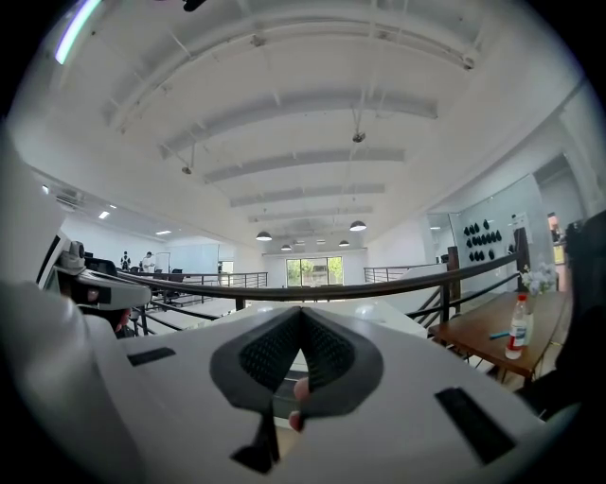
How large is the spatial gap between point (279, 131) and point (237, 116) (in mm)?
849

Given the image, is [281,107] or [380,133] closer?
[281,107]

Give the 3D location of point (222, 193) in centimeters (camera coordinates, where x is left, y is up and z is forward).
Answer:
(270.4, 149.6, 419.1)

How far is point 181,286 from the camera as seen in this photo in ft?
2.942

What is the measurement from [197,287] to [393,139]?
12.933 ft

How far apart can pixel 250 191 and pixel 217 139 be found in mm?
2146

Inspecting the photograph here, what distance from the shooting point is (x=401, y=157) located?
283.2 cm

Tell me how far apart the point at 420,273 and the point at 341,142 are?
10.133 ft

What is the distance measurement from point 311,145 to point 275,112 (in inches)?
44.76

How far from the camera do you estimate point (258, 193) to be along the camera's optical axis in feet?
14.721

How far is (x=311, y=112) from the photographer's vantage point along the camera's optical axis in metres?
1.864

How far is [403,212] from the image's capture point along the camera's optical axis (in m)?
3.408

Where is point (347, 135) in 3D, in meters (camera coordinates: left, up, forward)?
(-0.899, 2.136, 2.506)

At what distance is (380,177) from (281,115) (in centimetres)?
311.9

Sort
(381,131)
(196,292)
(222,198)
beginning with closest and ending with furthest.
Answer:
(196,292), (381,131), (222,198)

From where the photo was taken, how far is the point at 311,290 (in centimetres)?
83.9

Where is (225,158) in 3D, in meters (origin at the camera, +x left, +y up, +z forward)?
(1.878, 1.927, 2.894)

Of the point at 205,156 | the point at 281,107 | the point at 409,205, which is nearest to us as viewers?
the point at 281,107

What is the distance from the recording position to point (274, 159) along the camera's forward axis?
3232 millimetres

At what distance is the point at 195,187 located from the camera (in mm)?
3632

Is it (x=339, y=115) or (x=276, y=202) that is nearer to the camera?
(x=339, y=115)

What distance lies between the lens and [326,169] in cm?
353.9

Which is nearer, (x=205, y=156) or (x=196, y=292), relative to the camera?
(x=196, y=292)
